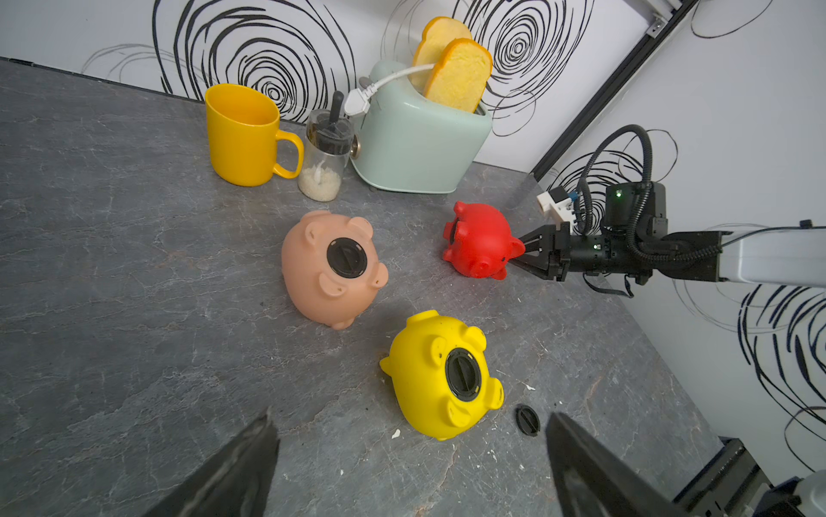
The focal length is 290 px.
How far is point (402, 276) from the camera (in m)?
0.44
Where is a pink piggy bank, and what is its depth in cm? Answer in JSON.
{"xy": [334, 272], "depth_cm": 28.5}
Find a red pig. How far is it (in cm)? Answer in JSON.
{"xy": [483, 244], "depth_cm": 44.1}
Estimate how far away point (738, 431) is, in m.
0.56
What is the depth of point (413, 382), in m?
0.27
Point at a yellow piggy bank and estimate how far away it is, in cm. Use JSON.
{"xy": [445, 386], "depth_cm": 26.4}
